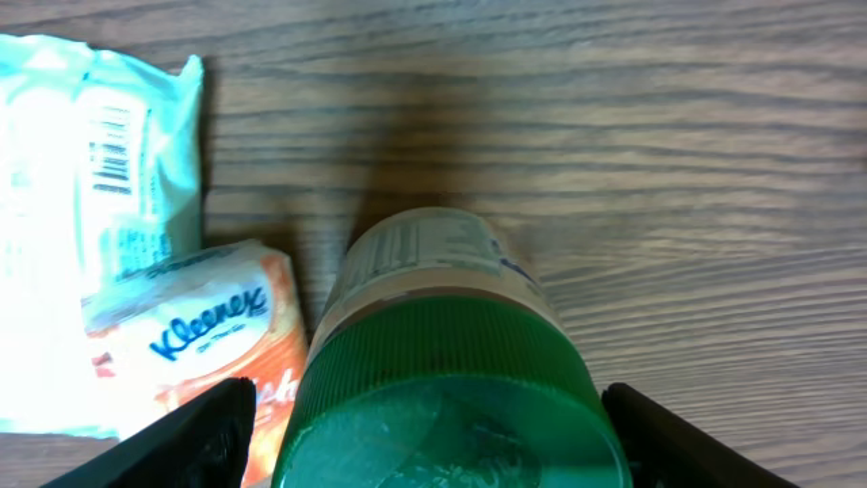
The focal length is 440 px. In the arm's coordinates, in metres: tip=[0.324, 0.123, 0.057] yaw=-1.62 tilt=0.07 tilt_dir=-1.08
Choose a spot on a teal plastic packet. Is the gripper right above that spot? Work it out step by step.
Teal plastic packet: pixel (100, 180)
Where the gripper would land: (419, 271)
Offset right in the picture ≈ -0.087 m
Offset up in the picture ≈ 0.038 m
Picture right, in the arm's axes = (cos(yaw), sin(yaw)) = (cos(-1.62), sin(-1.62)) = (-0.049, -0.999)
Picture up, in the arm's axes = (-sin(yaw), cos(yaw)) = (0.999, -0.049)
Move = offset right * picture right + offset up * picture up = -0.087 * (-0.049, -0.999) + 0.038 * (0.999, -0.049) = (0.042, 0.085) m
Target = tip + move = (0.324, 0.123) + (0.042, 0.085) = (0.366, 0.208) m
Distance to move = sqrt(0.042^2 + 0.085^2) = 0.095 m
Lined up (within 0.02 m)? 0.095 >= 0.02, so no
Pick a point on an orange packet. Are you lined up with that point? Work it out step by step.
Orange packet: pixel (194, 324)
Where the gripper would land: (419, 271)
Offset right in the picture ≈ -0.058 m
Offset up in the picture ≈ 0.005 m (as if seen from straight overhead; perspective puts the point's pixel below the landing spot)
Picture right, in the arm's axes = (cos(yaw), sin(yaw)) = (cos(-1.62), sin(-1.62)) = (-0.049, -0.999)
Picture up, in the arm's axes = (-sin(yaw), cos(yaw)) = (0.999, -0.049)
Move = offset right * picture right + offset up * picture up = -0.058 * (-0.049, -0.999) + 0.005 * (0.999, -0.049) = (0.008, 0.058) m
Target = tip + move = (0.324, 0.123) + (0.008, 0.058) = (0.332, 0.181) m
Distance to move = sqrt(0.008^2 + 0.058^2) = 0.059 m
Lined up (within 0.02 m)? 0.059 >= 0.02, so no
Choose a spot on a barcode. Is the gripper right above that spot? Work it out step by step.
Barcode: pixel (110, 141)
Where the gripper would land: (419, 271)
Offset right in the picture ≈ -0.081 m
Offset up in the picture ≈ 0.048 m
Picture right, in the arm's axes = (cos(yaw), sin(yaw)) = (cos(-1.62), sin(-1.62)) = (-0.049, -0.999)
Picture up, in the arm's axes = (-sin(yaw), cos(yaw)) = (0.999, -0.049)
Move = offset right * picture right + offset up * picture up = -0.081 * (-0.049, -0.999) + 0.048 * (0.999, -0.049) = (0.052, 0.079) m
Target = tip + move = (0.324, 0.123) + (0.052, 0.079) = (0.376, 0.202) m
Distance to move = sqrt(0.052^2 + 0.079^2) = 0.095 m
Lined up (within 0.02 m)? 0.095 >= 0.02, so no
